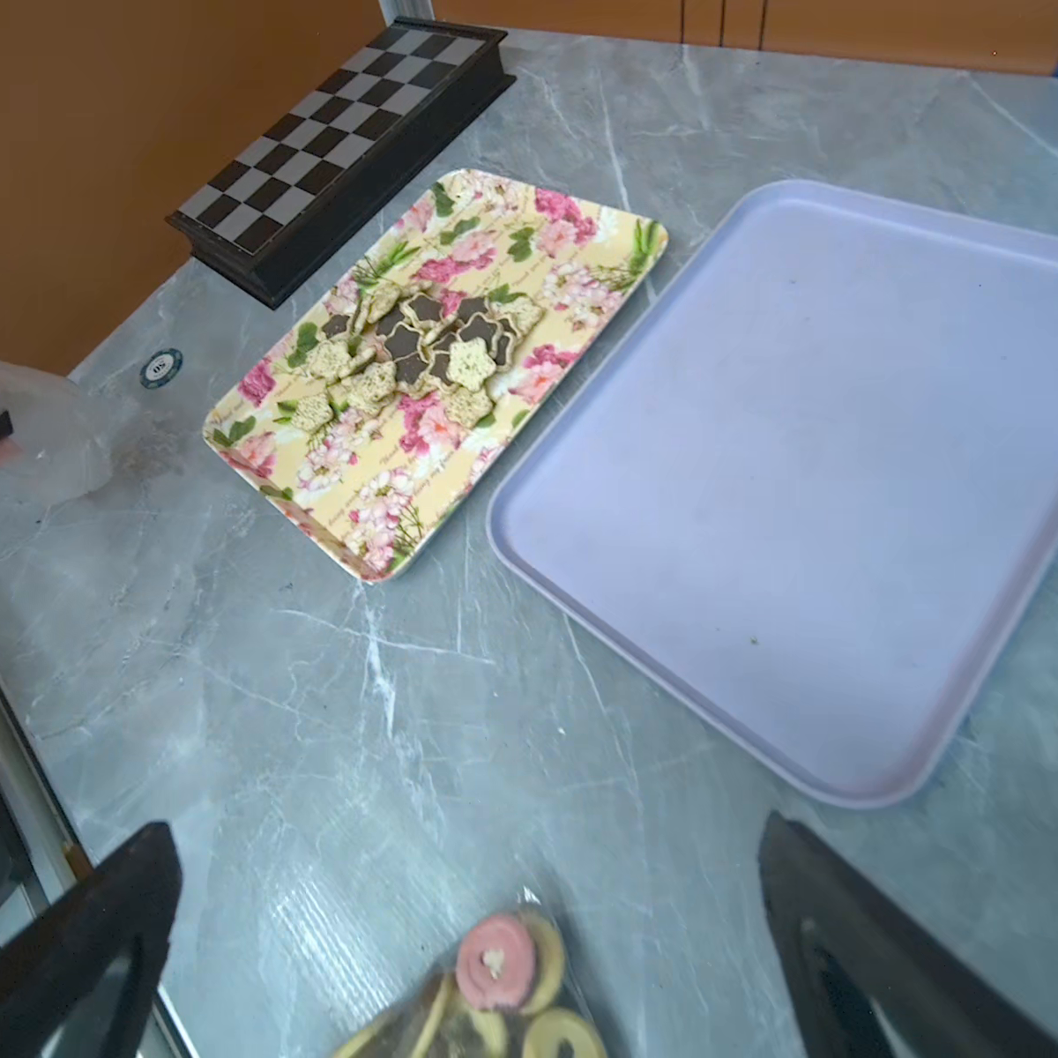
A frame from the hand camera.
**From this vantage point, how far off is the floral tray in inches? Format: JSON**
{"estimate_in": 15.2}

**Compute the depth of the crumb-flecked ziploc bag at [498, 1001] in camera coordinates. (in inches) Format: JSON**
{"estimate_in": 8.4}

